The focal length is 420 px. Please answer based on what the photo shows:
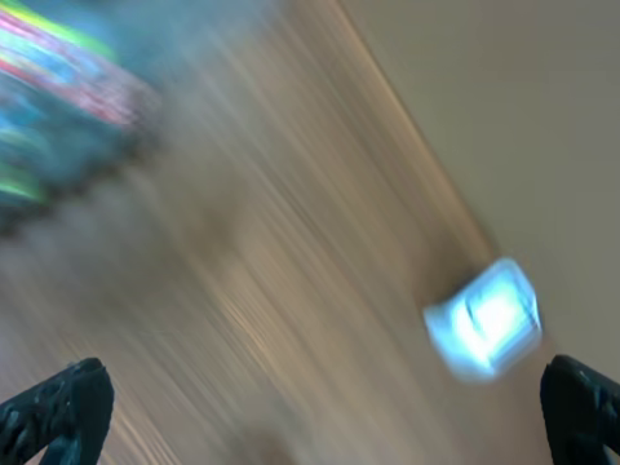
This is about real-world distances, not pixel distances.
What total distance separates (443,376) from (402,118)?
1.242ft

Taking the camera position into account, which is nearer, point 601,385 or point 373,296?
point 601,385

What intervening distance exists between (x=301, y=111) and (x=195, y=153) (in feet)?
0.503

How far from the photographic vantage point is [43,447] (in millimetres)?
75

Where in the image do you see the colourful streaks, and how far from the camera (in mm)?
(4, 89), 394 mm

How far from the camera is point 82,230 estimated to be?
43.5cm

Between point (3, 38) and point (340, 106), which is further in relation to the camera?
point (340, 106)

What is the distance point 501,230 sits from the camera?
617 millimetres

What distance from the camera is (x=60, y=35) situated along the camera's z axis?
420 millimetres

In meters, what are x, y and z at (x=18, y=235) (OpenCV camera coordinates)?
(-0.281, 0.003, 0.414)

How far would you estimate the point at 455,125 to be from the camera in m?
0.572

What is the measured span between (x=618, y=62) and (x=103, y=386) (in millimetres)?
485

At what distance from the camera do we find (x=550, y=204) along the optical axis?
1.727ft

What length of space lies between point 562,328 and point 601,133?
13.34 inches

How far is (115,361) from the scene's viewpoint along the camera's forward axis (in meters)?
0.427

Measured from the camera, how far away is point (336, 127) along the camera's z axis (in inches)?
22.67

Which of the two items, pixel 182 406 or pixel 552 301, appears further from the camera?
pixel 552 301

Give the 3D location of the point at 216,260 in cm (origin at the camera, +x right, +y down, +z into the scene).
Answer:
(-10.6, 3.2, 48.3)
